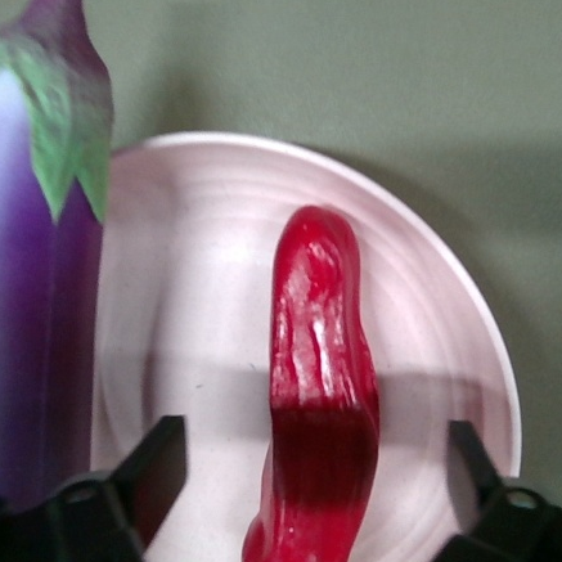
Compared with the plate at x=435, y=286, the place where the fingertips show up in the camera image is lower.
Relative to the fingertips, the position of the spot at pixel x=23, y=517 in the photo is lower.
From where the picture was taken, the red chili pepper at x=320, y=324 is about 14.5cm away.
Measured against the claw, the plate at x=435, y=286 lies right.
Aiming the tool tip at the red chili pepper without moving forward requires 0.2cm right and 4.6cm up.
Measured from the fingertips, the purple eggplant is 10.1cm away.
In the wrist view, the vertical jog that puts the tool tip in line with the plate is 5.6cm up.
